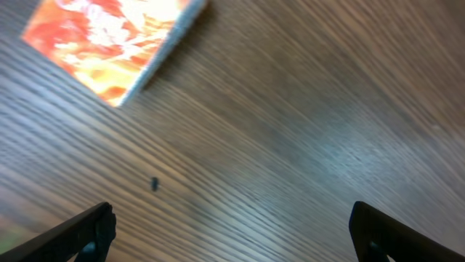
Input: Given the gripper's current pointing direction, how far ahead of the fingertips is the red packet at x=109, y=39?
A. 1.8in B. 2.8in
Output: A. 1.8in
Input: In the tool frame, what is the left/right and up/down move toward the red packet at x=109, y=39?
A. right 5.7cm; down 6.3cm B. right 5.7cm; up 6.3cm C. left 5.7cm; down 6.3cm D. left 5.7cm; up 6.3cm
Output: D. left 5.7cm; up 6.3cm
